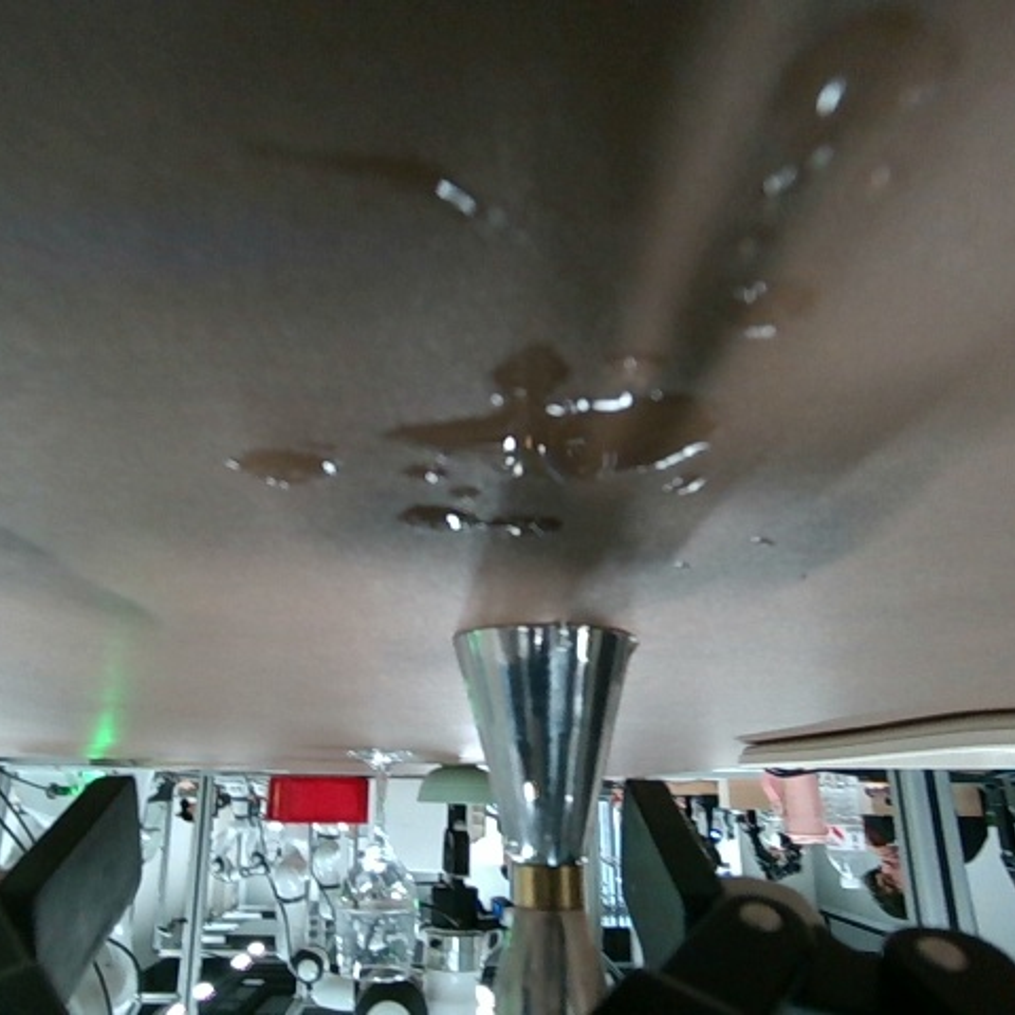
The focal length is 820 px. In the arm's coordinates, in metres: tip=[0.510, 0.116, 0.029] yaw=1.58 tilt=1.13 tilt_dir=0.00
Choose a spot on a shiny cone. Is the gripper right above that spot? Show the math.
Shiny cone: pixel (542, 720)
Spot straight below the gripper: (381, 626)
Error right in the picture ≈ 0.034 m
Error up in the picture ≈ 0.002 m
Picture right, in the arm's axes = (cos(yaw), sin(yaw)) = (cos(1.58), sin(1.58)) = (-0.009, 1.000)
Picture up, in the arm's axes = (-sin(yaw), cos(yaw)) = (-1.000, -0.009)
Move = error right * picture right + error up * picture up = 0.034 * (-0.009, 1.000) + 0.002 * (-1.000, -0.009) = (-0.002, 0.034) m
Target = tip + move = (0.510, 0.116) + (-0.002, 0.034) = (0.508, 0.150) m
Distance to move = sqrt((-0.002)^2 + 0.034^2) = 0.034 m
Lined up (within 0.02 m)? 0.034 >= 0.02, so no
